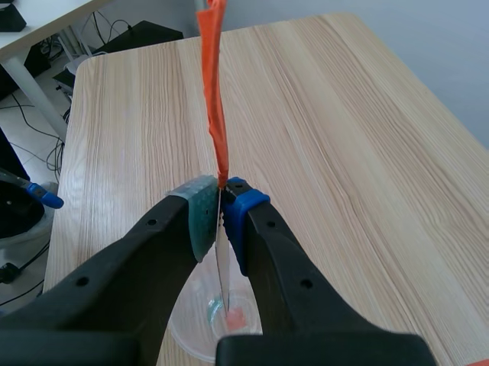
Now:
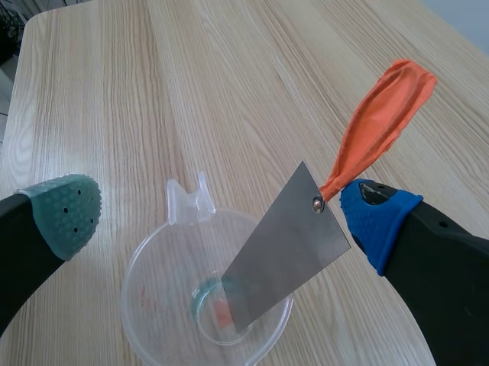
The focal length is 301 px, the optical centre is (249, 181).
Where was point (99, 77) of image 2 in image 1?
[138, 119]
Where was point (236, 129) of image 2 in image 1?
[248, 173]
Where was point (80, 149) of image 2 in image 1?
[123, 181]
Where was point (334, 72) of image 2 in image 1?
[331, 128]
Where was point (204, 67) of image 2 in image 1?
[225, 117]
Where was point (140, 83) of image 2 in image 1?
[172, 127]
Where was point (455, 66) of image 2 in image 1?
[431, 130]
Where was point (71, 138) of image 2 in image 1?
[115, 171]
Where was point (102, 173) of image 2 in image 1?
[140, 203]
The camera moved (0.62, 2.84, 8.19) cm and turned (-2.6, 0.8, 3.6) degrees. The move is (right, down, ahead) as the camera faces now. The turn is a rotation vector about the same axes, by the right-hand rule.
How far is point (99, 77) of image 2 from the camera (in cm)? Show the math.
Match in image 1: (138, 119)
Lens distortion: small
Corrected for the turn = (138, 119) rotated by (2.6, -0.8, -3.6) degrees = (128, 112)
Parallax in y = 112 − 77 = 35 px
Pixels from centre = 112 − 181 = -69 px
Depth = (focal length × move down − pixels from centre × move ahead) ÷ parallax = (301 × 2.84 − (-69) × 8.19) ÷ 35 = (854.84 − (-565.11)) ÷ 35 = 1419.95 ÷ 35 = 40.6 cm
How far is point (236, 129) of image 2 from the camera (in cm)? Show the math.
Match in image 1: (248, 173)
Lens distortion: small
Corrected for the turn = (248, 173) rotated by (2.6, -0.8, -3.6) degrees = (243, 160)
Parallax in y = 160 − 129 = 31 px
Pixels from centre = 160 − 181 = -21 px
Depth = (focal length × move down − pixels from centre × move ahead) ÷ parallax = (301 × 2.84 − (-21) × 8.19) ÷ 31 = (854.84 − (-171.99)) ÷ 31 = 1026.83 ÷ 31 = 33.1 cm
